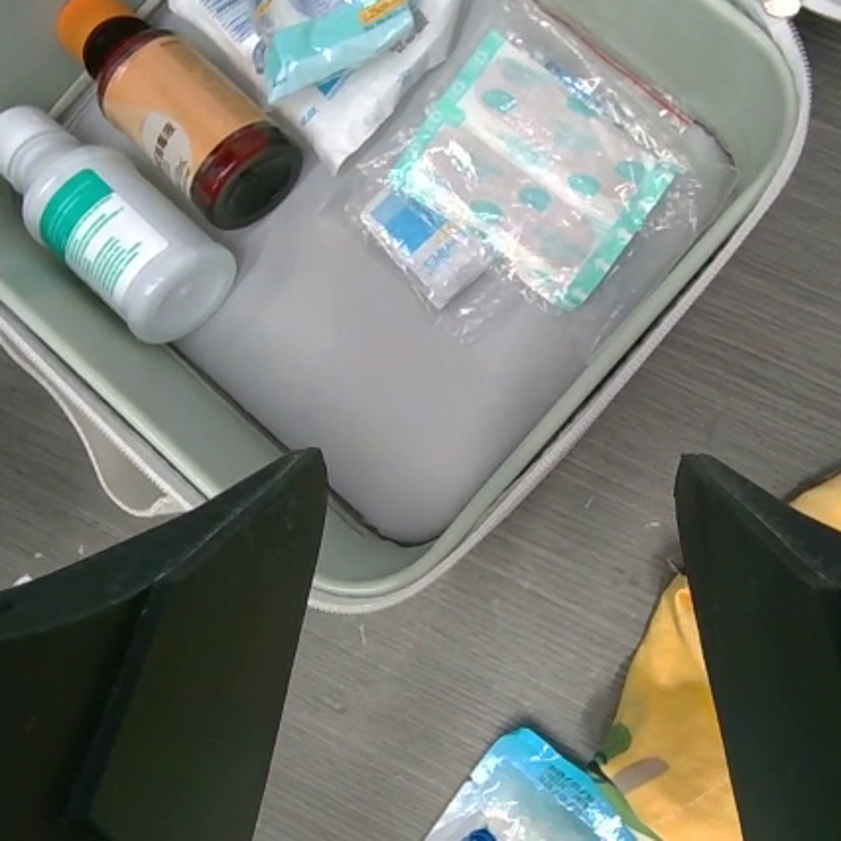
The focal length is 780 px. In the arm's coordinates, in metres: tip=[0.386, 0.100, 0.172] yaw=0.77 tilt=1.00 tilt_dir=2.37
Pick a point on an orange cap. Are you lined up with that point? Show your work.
Orange cap: pixel (89, 8)
Spot straight below the gripper: (515, 472)
Error right in the picture: about -0.161 m
Error up in the picture: about 0.171 m
Picture right, in the arm's axes = (cos(yaw), sin(yaw)) = (cos(0.77), sin(0.77)) = (0.718, 0.696)
Picture up, in the arm's axes = (-sin(yaw), cos(yaw)) = (-0.696, 0.718)
Move = error right * picture right + error up * picture up = -0.161 * (0.718, 0.696) + 0.171 * (-0.696, 0.718) = (-0.235, 0.011) m
New position = tip + move = (0.386, 0.100) + (-0.235, 0.011) = (0.151, 0.111) m
Length of the move = sqrt((-0.235)^2 + 0.011^2) = 0.235 m
Lined up (within 0.02 m)? 0.235 >= 0.02, so no
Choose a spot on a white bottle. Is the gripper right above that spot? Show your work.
White bottle: pixel (89, 209)
Spot straight below the gripper: (515, 472)
Error right in the picture: about -0.151 m
Error up in the picture: about 0.091 m
Picture right, in the arm's axes = (cos(yaw), sin(yaw)) = (cos(0.77), sin(0.77)) = (0.718, 0.696)
Picture up, in the arm's axes = (-sin(yaw), cos(yaw)) = (-0.696, 0.718)
Move = error right * picture right + error up * picture up = -0.151 * (0.718, 0.696) + 0.091 * (-0.696, 0.718) = (-0.172, -0.040) m
New position = tip + move = (0.386, 0.100) + (-0.172, -0.040) = (0.214, 0.060) m
Length of the move = sqrt((-0.172)^2 + (-0.040)^2) = 0.177 m
Lined up (within 0.02 m)? 0.177 >= 0.02, so no
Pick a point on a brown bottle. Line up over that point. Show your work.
Brown bottle: pixel (168, 97)
Spot straight below the gripper: (515, 472)
Error right in the picture: about -0.124 m
Error up in the picture: about 0.132 m
Picture right, in the arm's axes = (cos(yaw), sin(yaw)) = (cos(0.77), sin(0.77)) = (0.718, 0.696)
Picture up, in the arm's axes = (-sin(yaw), cos(yaw)) = (-0.696, 0.718)
Move = error right * picture right + error up * picture up = -0.124 * (0.718, 0.696) + 0.132 * (-0.696, 0.718) = (-0.181, 0.008) m
New position = tip + move = (0.386, 0.100) + (-0.181, 0.008) = (0.205, 0.108) m
Length of the move = sqrt((-0.181)^2 + 0.008^2) = 0.181 m
Already lined up (within 0.02 m)? 0.181 >= 0.02, so no
